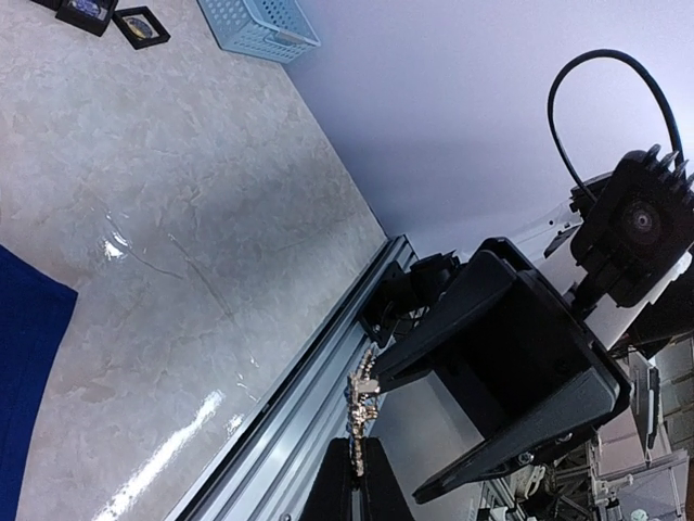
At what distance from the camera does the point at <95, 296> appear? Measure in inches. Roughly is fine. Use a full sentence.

Measured from the camera, the point at <95, 296> is 10 in away.

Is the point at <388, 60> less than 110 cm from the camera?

Yes.

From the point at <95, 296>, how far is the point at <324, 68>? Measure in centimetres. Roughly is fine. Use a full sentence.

The point at <95, 296> and the point at <324, 68> sit about 64 cm from each other.

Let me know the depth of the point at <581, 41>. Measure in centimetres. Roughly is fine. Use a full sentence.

The point at <581, 41> has a depth from the camera of 51 cm.

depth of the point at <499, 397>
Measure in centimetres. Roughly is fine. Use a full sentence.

The distance from the camera to the point at <499, 397> is 15 cm.

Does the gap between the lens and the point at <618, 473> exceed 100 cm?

Yes.

